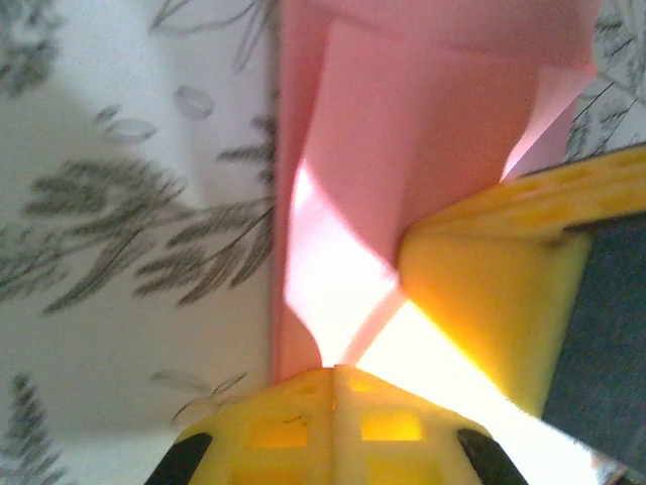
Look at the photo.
paper pixel:
x=404, y=151
